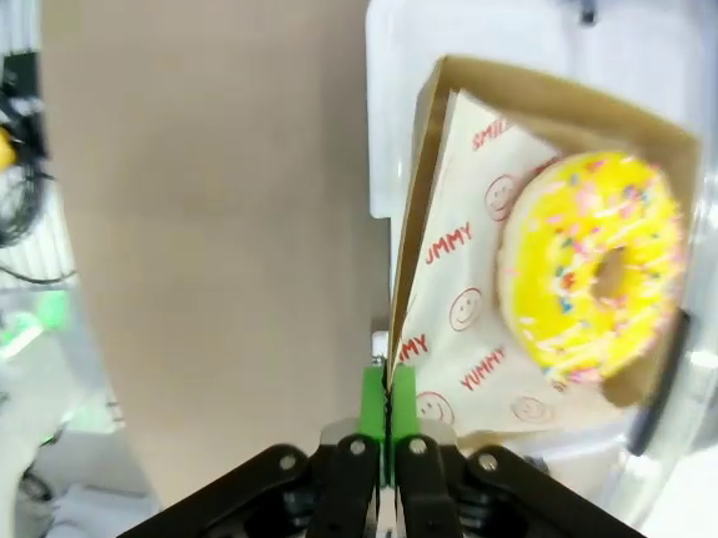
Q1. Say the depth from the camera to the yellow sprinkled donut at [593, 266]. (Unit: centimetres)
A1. Maybe 14.8 centimetres.

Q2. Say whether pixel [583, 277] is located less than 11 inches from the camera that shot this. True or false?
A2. True.

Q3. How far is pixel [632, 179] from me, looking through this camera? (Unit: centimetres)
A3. The depth is 14.2 centimetres.

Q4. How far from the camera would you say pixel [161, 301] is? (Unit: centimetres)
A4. Maybe 37.5 centimetres.

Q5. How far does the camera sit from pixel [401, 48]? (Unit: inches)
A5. It's about 11.7 inches away.

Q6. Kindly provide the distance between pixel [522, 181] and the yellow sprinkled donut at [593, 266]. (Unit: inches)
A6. About 1.6 inches, straight-line.

